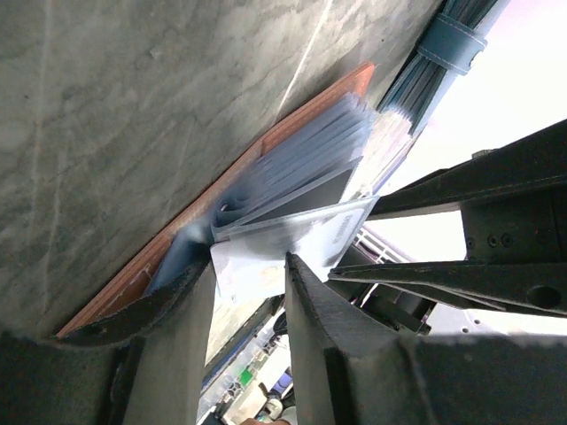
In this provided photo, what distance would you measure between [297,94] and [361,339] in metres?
0.09

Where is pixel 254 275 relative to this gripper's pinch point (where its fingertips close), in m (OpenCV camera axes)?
(0.002, 0.008, 0.008)

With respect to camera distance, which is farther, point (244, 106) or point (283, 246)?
point (283, 246)

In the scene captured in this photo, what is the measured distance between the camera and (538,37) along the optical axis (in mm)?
472

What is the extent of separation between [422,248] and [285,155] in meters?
0.71

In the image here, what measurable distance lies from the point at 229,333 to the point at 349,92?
248mm

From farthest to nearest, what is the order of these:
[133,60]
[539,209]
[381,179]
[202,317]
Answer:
[381,179], [539,209], [202,317], [133,60]

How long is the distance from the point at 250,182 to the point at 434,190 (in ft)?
0.26

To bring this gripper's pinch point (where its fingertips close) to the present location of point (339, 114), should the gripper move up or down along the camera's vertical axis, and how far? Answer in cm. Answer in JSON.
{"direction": "up", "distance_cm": 5.4}

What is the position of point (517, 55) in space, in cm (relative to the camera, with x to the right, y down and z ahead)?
(29.5, -19.9, 49.5)

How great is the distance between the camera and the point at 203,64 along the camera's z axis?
7.8 centimetres

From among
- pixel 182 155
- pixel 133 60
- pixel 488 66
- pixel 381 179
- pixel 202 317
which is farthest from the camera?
pixel 381 179

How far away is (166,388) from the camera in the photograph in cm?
8.0

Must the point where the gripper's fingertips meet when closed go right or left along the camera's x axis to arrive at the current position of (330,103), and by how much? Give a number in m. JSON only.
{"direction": "right", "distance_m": 0.031}

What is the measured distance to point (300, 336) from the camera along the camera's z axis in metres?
0.09

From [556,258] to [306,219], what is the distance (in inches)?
3.80

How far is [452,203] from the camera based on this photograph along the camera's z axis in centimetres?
15.7

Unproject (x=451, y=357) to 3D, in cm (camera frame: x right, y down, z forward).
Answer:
(1.4, 1.2, 3.3)

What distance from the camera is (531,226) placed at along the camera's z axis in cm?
15.5

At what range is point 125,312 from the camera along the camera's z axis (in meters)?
0.09

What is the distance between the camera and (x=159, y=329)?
0.07 metres

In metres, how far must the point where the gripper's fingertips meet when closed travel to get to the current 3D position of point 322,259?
0.04

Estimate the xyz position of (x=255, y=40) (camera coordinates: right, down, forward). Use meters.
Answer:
(-0.007, -0.040, 0.088)

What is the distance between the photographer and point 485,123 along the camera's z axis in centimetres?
57.2

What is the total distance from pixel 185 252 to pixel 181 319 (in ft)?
0.11

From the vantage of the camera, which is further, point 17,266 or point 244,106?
point 244,106

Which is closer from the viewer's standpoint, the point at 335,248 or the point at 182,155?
the point at 182,155
